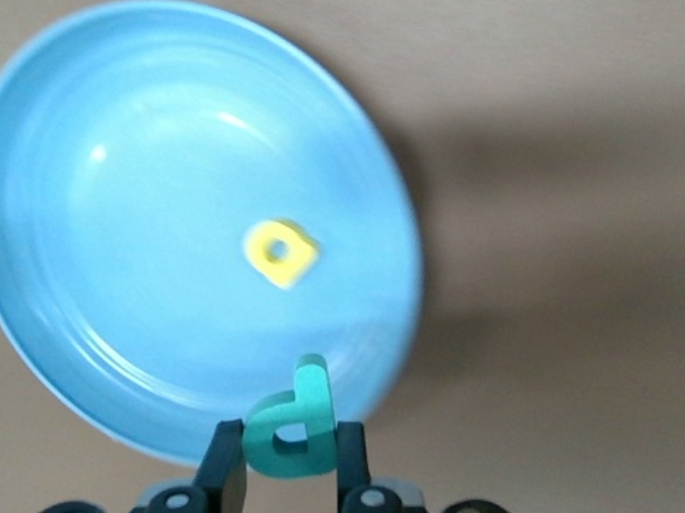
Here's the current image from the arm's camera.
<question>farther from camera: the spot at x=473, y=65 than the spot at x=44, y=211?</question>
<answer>No.</answer>
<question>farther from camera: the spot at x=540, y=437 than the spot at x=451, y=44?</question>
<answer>Yes.</answer>
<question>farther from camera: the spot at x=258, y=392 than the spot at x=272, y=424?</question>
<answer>Yes.</answer>
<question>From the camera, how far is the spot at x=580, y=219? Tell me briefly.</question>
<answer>Roughly 8.3 in.</answer>
